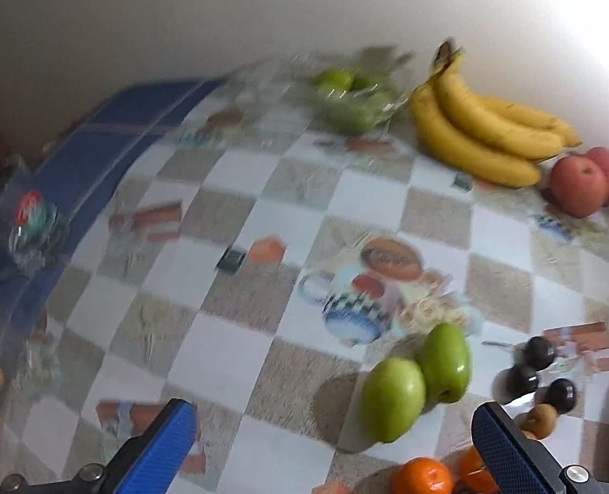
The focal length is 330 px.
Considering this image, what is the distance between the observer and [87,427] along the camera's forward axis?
197 millimetres

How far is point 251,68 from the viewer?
48.4 cm

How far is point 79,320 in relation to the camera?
0.839ft

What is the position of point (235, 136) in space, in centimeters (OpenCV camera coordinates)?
(-8.4, -13.7, 38.7)

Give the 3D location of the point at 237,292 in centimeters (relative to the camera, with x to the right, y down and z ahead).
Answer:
(-5.4, 3.6, 26.2)

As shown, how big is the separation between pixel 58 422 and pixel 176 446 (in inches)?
8.79

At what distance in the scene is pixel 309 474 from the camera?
177 millimetres

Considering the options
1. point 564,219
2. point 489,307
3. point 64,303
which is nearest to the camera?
point 489,307

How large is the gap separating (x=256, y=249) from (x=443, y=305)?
16.2cm

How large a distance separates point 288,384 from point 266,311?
0.197ft

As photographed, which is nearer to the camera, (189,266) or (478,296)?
(478,296)

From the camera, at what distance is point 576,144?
11.81 inches

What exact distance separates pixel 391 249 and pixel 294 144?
0.171 meters

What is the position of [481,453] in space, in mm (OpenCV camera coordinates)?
(58, 66, 82)

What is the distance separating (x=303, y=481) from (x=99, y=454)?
0.533 feet

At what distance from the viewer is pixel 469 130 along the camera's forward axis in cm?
31.2

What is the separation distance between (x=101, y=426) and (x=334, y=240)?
251mm

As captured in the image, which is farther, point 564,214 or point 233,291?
point 564,214

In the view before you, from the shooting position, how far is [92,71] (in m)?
0.554

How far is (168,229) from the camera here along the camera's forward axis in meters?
0.306

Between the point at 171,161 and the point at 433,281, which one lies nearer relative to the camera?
the point at 433,281

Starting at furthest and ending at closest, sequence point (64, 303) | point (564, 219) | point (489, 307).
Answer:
point (564, 219), point (64, 303), point (489, 307)

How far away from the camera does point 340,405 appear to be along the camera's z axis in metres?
0.205
